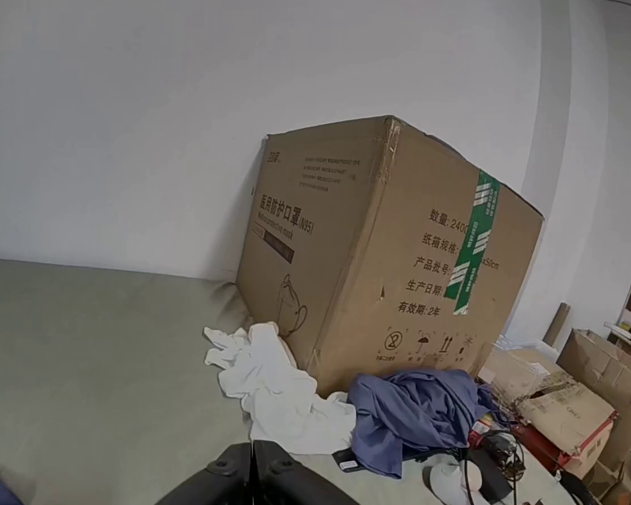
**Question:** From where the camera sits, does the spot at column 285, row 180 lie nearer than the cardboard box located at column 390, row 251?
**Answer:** no

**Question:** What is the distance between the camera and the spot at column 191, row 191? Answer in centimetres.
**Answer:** Its depth is about 92.6 cm.

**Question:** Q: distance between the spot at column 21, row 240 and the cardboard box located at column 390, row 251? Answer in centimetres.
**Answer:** Somewhere around 103.2 cm.

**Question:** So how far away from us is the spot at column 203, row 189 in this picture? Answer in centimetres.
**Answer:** Approximately 93.9 cm.

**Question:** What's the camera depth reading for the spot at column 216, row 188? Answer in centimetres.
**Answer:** Close to 95.6 cm.

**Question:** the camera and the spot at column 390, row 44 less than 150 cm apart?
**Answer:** yes

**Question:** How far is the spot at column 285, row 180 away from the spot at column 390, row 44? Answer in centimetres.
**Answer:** Around 76.4 cm, point to point.

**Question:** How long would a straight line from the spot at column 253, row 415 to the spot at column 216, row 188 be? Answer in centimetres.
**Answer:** Estimated: 72.7 cm.

